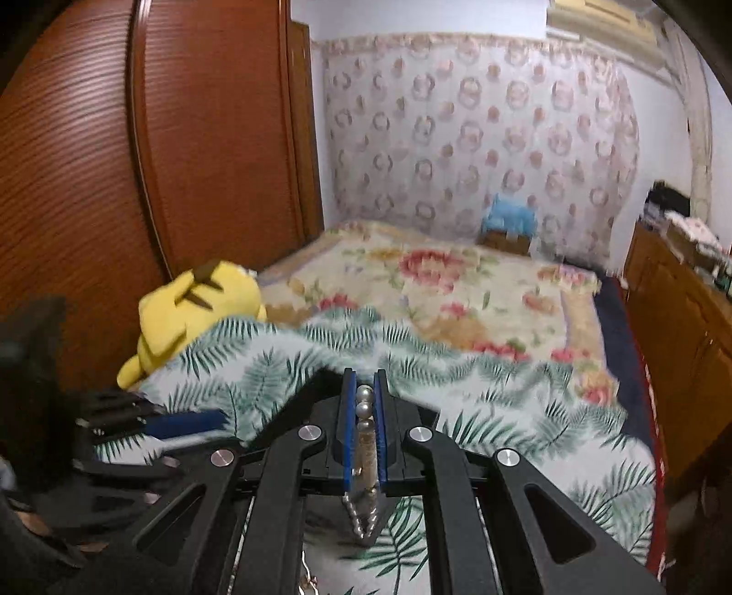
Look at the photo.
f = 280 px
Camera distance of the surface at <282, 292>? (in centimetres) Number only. 91.5
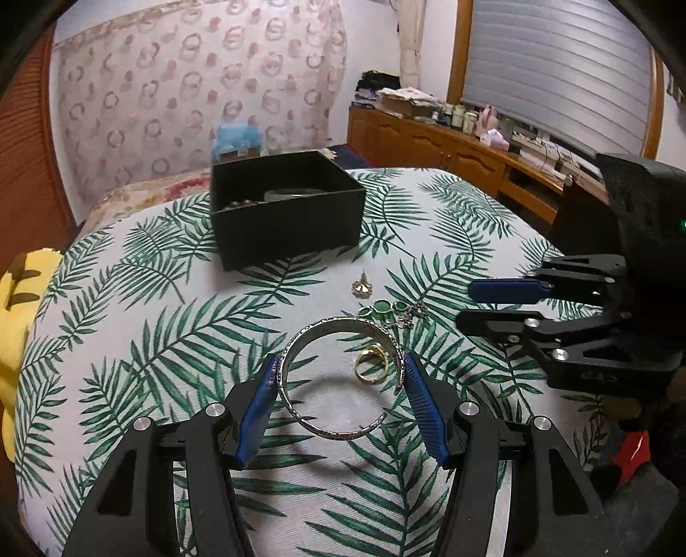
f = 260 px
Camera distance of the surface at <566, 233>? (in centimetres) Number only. 58.7
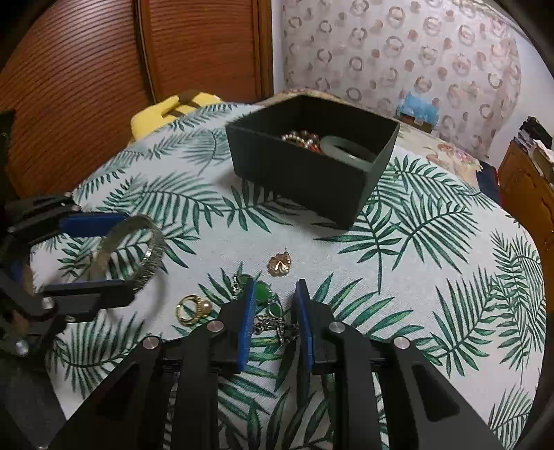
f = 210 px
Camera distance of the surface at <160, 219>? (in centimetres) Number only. 17.7
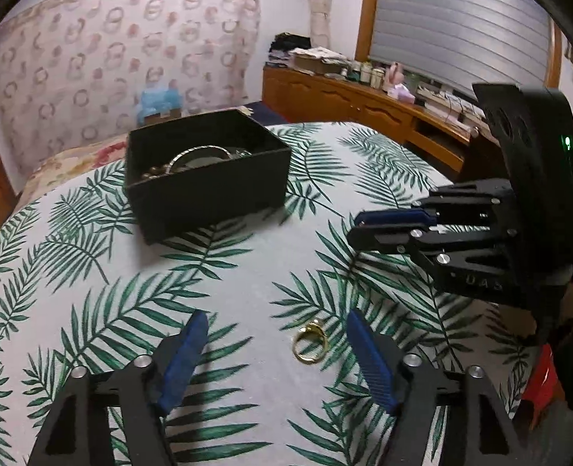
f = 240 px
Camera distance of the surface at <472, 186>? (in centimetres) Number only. 14.6
